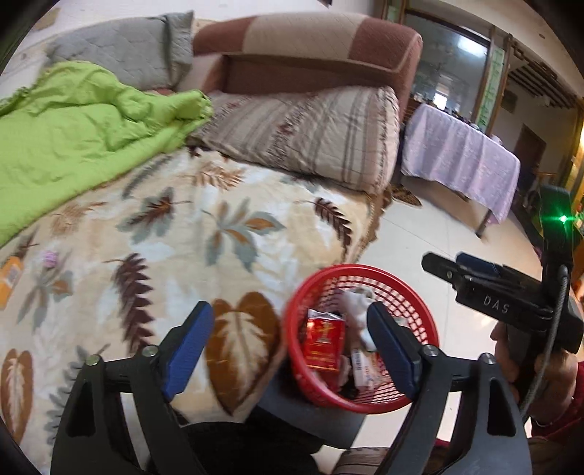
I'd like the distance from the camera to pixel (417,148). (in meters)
1.423 metres.

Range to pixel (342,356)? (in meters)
Roughly 0.290 metres.

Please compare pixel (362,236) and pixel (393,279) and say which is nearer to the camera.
That's pixel (393,279).

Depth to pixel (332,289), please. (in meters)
The camera is 0.326 metres from pixel (332,289).

